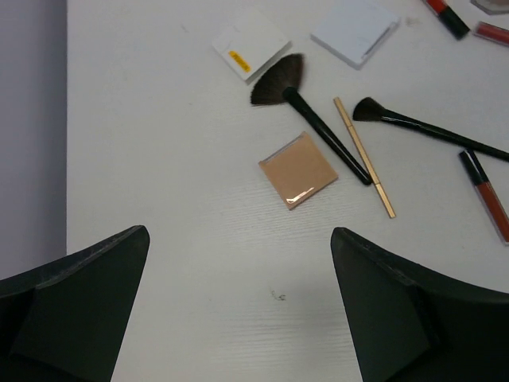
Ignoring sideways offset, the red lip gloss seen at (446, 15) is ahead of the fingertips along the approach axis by 29.9 cm.
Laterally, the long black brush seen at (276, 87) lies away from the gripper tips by 3.5 cm right.
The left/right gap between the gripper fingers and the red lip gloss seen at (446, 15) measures 22.5 cm right.
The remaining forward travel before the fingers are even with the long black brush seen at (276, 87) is 25.9 cm.
